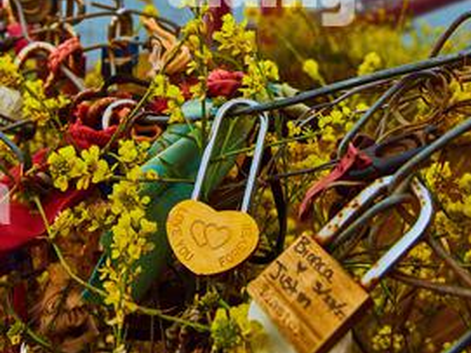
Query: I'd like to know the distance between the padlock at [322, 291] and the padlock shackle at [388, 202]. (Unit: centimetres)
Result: 4.0 centimetres
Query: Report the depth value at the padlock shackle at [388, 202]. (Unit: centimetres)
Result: 43.6 centimetres
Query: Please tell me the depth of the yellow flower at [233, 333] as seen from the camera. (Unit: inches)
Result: 17.9 inches
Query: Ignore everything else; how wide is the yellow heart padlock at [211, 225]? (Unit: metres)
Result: 0.033 metres
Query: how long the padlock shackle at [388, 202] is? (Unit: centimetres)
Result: 4.4 centimetres
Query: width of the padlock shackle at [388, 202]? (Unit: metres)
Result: 0.029 metres
